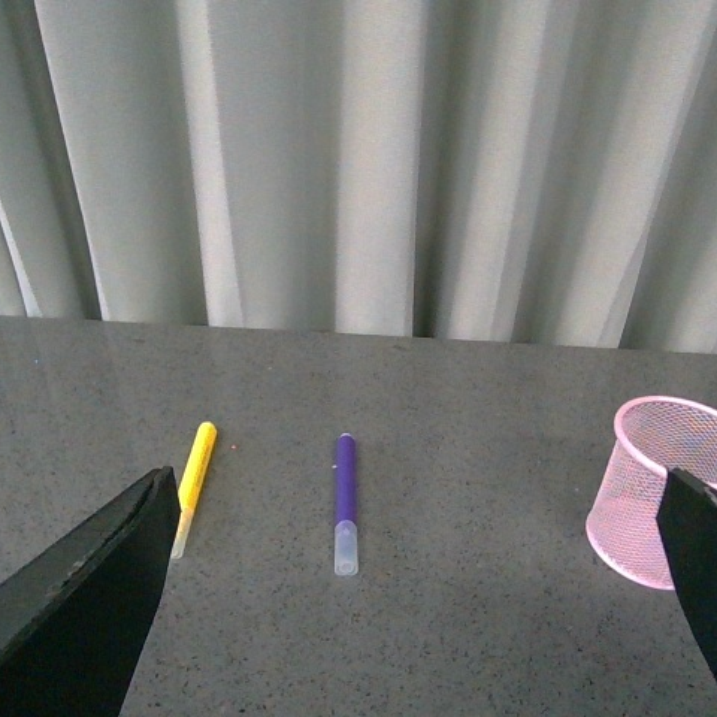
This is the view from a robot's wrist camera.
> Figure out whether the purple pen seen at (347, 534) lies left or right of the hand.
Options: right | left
left
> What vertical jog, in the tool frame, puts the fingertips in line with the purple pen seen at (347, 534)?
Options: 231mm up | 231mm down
231mm down
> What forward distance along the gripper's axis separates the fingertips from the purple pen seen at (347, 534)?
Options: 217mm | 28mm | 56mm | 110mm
217mm
